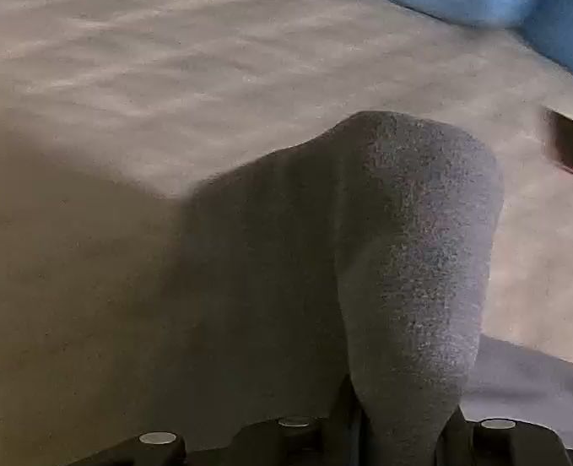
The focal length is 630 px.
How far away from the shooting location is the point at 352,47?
0.471 m

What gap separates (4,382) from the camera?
311mm

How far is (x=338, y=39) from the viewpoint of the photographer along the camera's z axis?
1.550 feet

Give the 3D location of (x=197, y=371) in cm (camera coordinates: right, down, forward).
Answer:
(-4.9, 7.4, 33.1)

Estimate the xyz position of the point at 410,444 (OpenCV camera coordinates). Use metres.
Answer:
(0.022, 0.038, 0.108)

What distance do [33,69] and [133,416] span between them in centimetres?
24.4

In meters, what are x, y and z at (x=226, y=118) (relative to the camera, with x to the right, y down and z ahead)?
(-0.042, -0.077, 0.421)

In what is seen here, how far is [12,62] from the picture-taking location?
39.9 centimetres

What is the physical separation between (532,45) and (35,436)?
0.500 meters

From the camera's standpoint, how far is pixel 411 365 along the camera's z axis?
11.5 cm

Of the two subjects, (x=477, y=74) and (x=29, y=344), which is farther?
(x=477, y=74)

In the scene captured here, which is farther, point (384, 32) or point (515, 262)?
point (384, 32)

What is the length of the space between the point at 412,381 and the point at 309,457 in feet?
0.089

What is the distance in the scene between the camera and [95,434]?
1.018 ft

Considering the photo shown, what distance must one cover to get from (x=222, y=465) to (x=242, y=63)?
1.284ft

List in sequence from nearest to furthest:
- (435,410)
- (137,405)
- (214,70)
(435,410)
(137,405)
(214,70)

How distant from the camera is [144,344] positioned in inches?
13.34

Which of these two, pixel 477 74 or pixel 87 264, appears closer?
pixel 87 264

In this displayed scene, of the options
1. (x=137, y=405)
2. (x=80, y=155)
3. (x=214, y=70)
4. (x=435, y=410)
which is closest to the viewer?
(x=435, y=410)

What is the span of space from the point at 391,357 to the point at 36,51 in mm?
384

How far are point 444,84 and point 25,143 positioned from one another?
1.017ft

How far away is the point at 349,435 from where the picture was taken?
0.104 m

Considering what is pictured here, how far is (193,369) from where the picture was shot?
1.090ft
